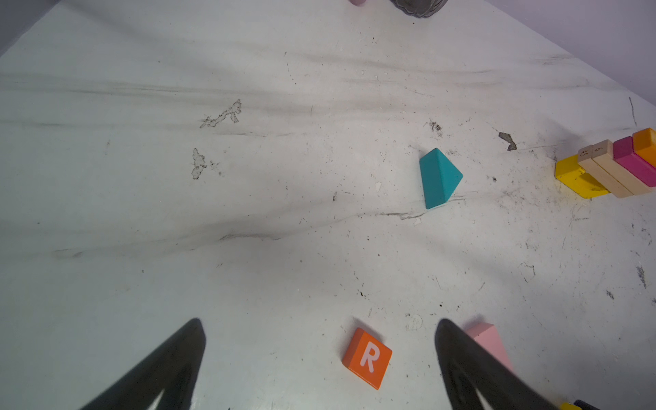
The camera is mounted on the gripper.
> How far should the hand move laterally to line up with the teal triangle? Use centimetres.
Looks like 12.5 centimeters right.
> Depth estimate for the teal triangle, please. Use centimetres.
That's 24.2 centimeters.
